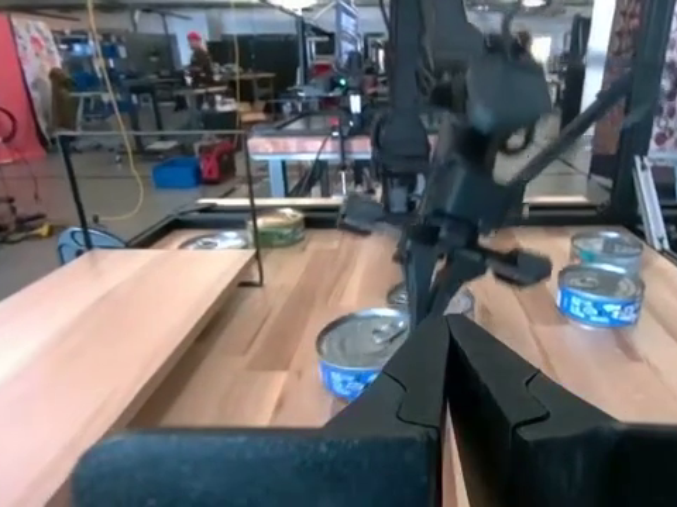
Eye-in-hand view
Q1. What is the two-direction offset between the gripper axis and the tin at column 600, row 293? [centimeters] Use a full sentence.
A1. To line the gripper up with the tin at column 600, row 293 in its own frame, it should move 17.9cm to the right and 13.2cm down.

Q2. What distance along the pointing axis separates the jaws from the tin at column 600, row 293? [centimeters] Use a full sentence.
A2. The approach-axis offset between the TCP and the tin at column 600, row 293 is 31.5cm.

